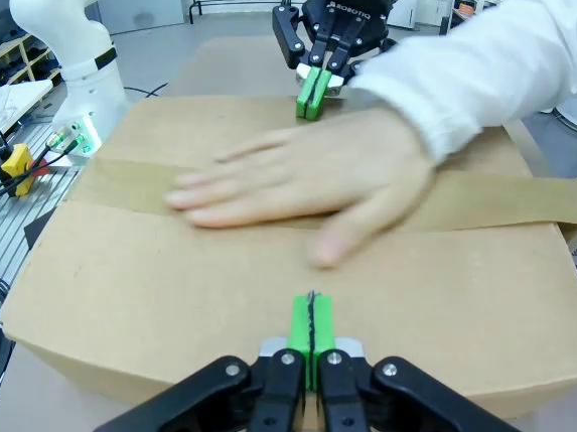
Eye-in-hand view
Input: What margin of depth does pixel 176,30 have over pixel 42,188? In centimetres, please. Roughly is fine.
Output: 266 centimetres
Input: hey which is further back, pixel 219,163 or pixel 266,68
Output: Pixel 266,68
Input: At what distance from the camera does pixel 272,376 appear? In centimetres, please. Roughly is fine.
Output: 10 centimetres
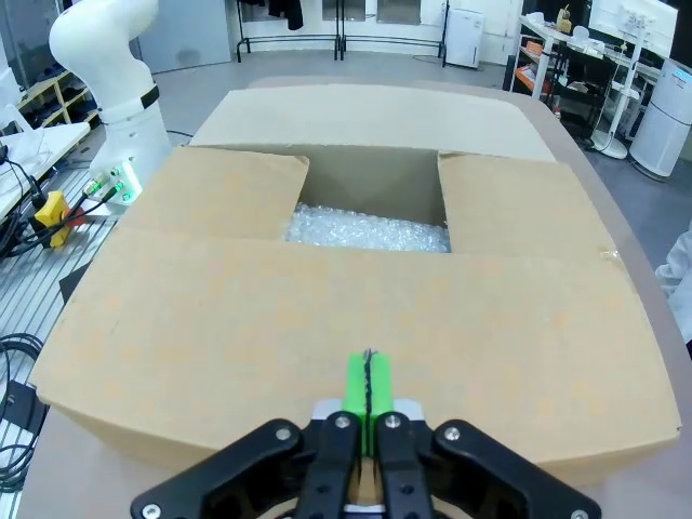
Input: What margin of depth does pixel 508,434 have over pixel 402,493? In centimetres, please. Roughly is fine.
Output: 7 centimetres
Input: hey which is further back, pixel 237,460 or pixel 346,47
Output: Pixel 346,47
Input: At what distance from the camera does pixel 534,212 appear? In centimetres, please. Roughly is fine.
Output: 25 centimetres
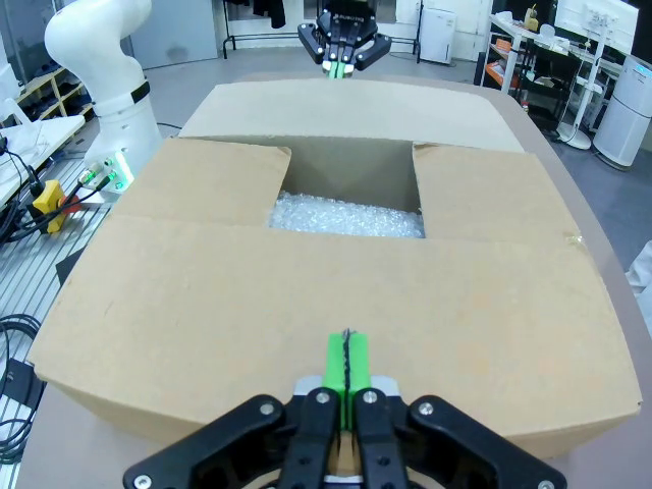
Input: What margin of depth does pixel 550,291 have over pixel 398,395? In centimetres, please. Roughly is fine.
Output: 9 centimetres
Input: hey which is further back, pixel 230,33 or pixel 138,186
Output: Pixel 230,33
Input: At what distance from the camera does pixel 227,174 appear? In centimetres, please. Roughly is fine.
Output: 28 centimetres
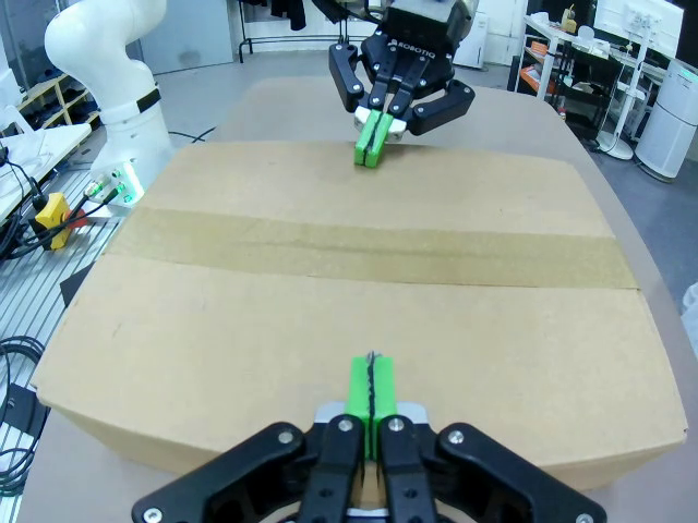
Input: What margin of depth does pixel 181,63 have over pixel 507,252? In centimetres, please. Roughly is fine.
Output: 313 centimetres
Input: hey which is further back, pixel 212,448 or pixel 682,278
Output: Pixel 682,278
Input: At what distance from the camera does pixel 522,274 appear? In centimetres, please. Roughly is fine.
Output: 21 centimetres
